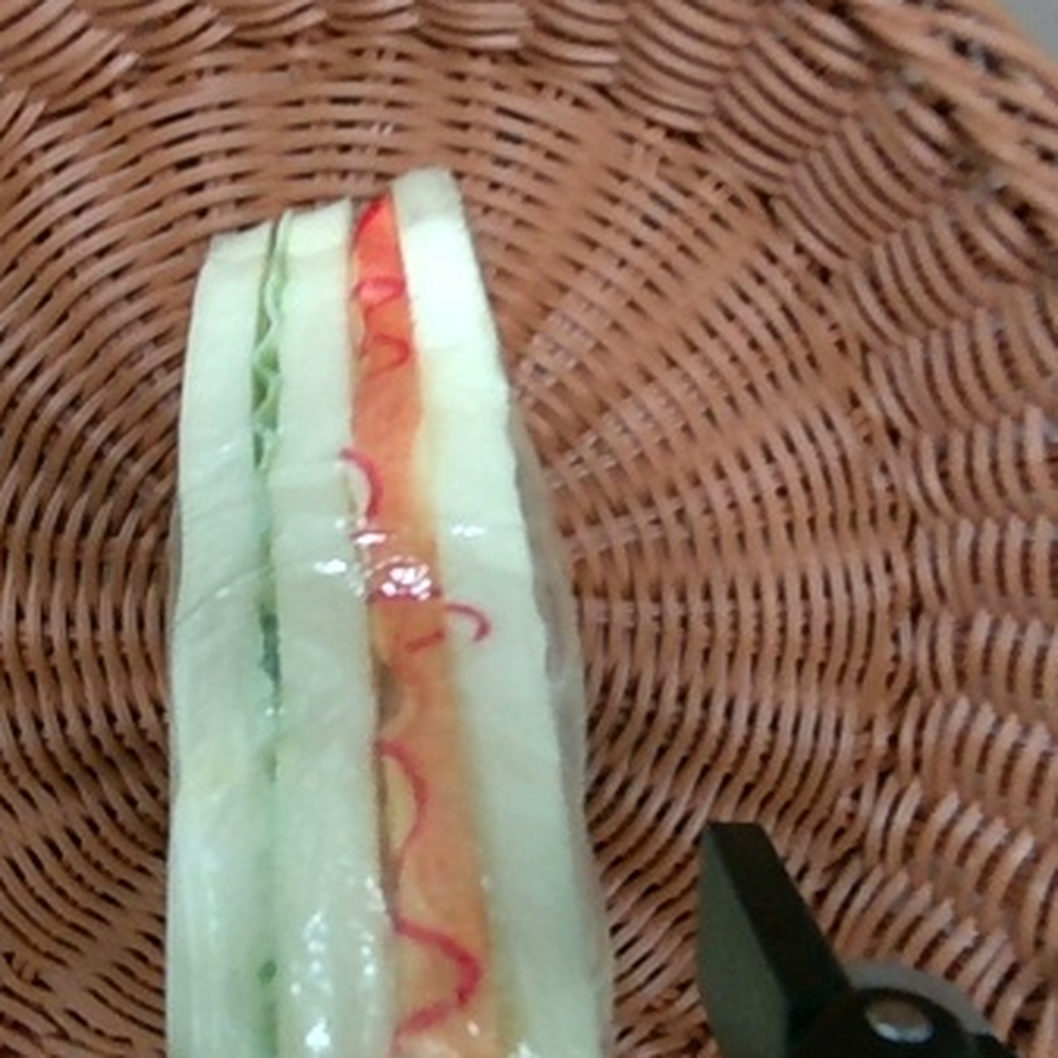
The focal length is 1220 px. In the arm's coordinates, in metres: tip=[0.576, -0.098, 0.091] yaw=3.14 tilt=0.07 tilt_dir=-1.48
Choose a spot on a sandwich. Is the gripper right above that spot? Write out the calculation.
Sandwich: pixel (372, 717)
Where the gripper would land: (351, 839)
Error right in the image ≈ 0.004 m
Error up in the image ≈ 0.022 m
Image right, in the arm's axes = (cos(yaw), sin(yaw)) = (cos(3.14), sin(3.14)) = (-1.000, 0.002)
Image up, in the arm's axes = (-sin(yaw), cos(yaw)) = (-0.002, -1.000)
Move = error right × image right + error up × image up = 0.004 × (-1.000, 0.002) + 0.022 × (-0.002, -1.000) = (-0.004, -0.022) m
Goal = tip + move = (0.576, -0.098) + (-0.004, -0.022) = (0.572, -0.120) m
Distance to move = √((-0.004)² + (-0.022)²) = 0.022 m
Lined up (within 0.02 m)? 0.022 ≥ 0.02, so no
